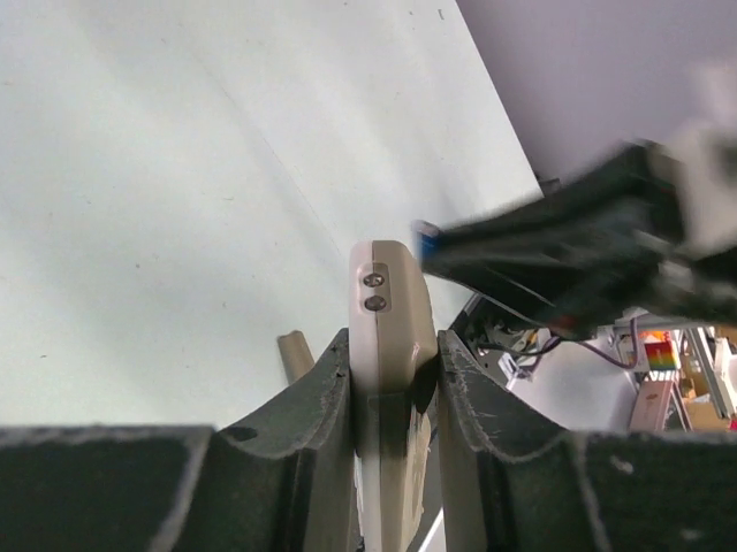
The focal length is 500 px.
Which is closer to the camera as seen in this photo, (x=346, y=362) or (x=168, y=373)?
(x=346, y=362)

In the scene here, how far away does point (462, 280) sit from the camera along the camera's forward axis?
0.28 meters

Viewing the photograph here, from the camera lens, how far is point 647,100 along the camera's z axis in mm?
676

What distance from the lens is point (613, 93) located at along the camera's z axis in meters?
0.70

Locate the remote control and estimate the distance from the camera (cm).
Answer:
(381, 288), 12.5 cm

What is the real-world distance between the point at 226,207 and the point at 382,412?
32.1cm

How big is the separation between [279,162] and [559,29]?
501 millimetres

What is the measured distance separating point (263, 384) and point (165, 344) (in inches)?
3.23

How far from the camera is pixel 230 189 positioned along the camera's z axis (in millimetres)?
408

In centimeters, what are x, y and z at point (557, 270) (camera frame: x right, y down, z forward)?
(9.9, -0.3, 25.1)

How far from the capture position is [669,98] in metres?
0.66

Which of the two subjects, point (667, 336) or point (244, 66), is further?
point (667, 336)

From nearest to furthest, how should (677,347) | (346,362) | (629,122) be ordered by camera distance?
(346,362) < (629,122) < (677,347)

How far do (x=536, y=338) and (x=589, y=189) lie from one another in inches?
18.37

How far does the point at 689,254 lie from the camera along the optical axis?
21.2 centimetres

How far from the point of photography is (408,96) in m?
0.59

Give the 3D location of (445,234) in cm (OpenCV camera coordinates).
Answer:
(4.2, -2.3, 27.1)

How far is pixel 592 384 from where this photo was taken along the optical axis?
0.79 m
